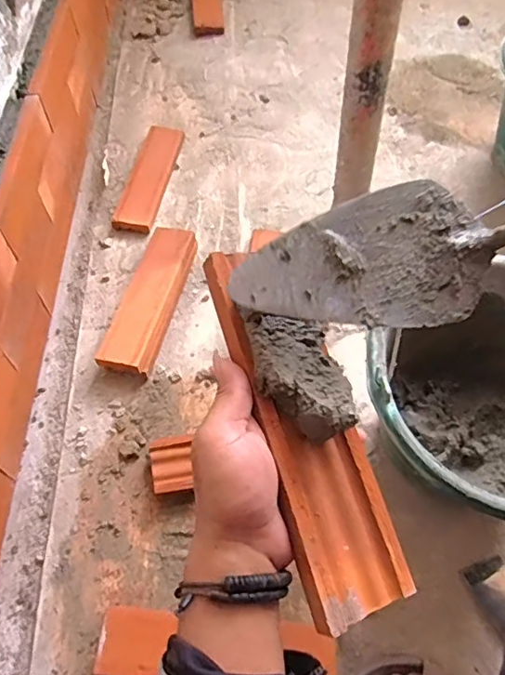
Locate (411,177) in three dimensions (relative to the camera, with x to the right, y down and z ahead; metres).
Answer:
(0.259, -0.260, 0.864)

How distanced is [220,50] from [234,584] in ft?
3.39

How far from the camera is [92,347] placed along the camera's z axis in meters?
0.69

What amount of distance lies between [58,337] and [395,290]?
53.2cm

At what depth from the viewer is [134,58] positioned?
1.03m

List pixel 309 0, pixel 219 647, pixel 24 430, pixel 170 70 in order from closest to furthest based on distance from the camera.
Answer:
pixel 219 647 < pixel 24 430 < pixel 170 70 < pixel 309 0

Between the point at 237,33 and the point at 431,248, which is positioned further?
the point at 237,33

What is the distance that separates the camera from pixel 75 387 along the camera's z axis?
66.8 cm

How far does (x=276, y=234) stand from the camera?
0.78 metres

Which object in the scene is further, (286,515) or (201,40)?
(201,40)

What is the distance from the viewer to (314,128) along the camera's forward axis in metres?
0.92

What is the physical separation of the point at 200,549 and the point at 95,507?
1.166 ft

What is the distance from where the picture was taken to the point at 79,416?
0.65m

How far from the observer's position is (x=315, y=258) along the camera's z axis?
0.31 meters

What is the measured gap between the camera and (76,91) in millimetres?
847

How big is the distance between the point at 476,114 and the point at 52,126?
0.72 meters

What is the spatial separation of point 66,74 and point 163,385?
20.18 inches

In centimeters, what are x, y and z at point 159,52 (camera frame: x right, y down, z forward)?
(-18.3, -55.7, 103.6)

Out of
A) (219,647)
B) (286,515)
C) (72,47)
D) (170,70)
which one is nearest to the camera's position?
(219,647)

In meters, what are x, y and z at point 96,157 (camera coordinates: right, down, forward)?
(-0.264, -0.303, 0.887)

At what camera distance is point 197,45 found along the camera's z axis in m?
1.05

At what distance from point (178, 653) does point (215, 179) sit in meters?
0.73

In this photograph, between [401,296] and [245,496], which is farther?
[401,296]
